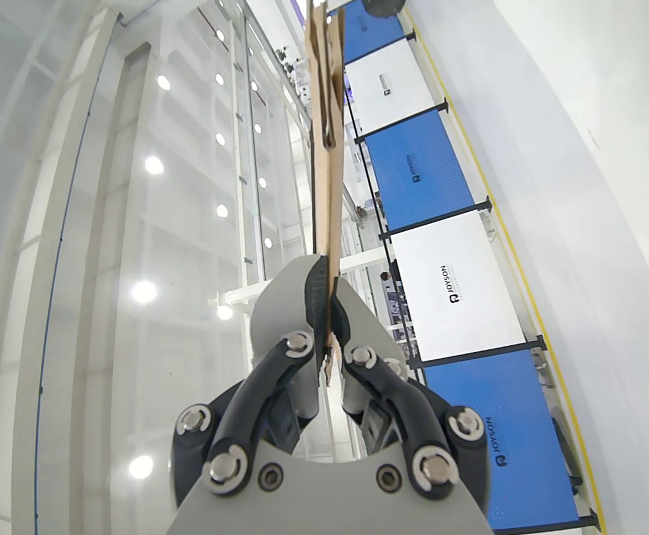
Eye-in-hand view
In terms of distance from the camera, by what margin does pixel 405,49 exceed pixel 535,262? 1.81 meters
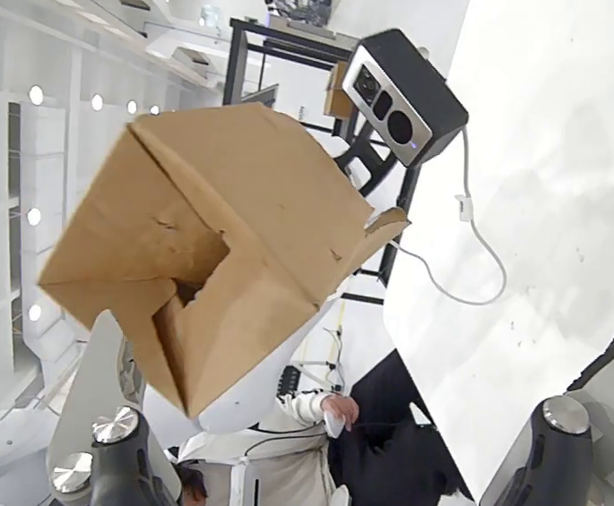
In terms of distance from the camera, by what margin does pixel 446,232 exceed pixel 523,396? 0.22 meters
